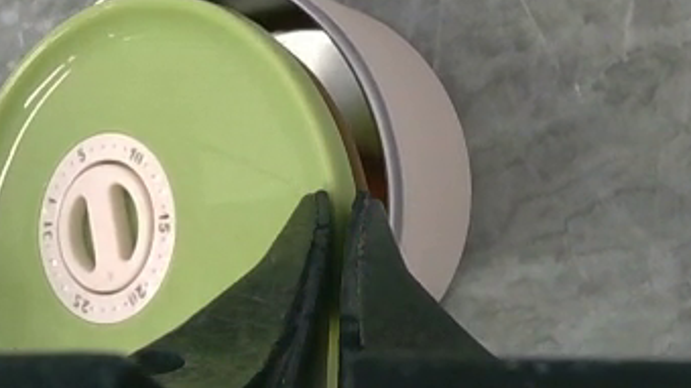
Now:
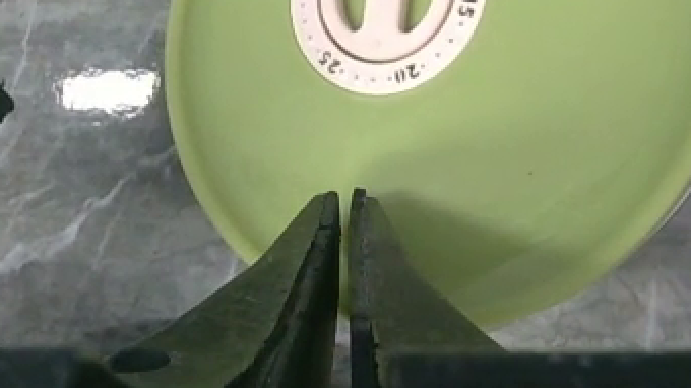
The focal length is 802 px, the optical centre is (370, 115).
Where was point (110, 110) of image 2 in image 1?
hidden
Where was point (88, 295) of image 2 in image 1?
out of view
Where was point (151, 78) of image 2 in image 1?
hidden
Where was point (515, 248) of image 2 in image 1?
hidden
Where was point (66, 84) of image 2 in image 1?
out of view
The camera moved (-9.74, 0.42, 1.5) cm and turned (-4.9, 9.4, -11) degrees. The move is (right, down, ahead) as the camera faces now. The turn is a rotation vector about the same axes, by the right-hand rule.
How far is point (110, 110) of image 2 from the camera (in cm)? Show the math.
Same point in image 1: hidden, so can't triangulate
Estimated depth ≈ 26.6 cm
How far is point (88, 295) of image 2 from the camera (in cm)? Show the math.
Same point in image 1: out of view, so can't triangulate
Estimated depth ≈ 26.6 cm
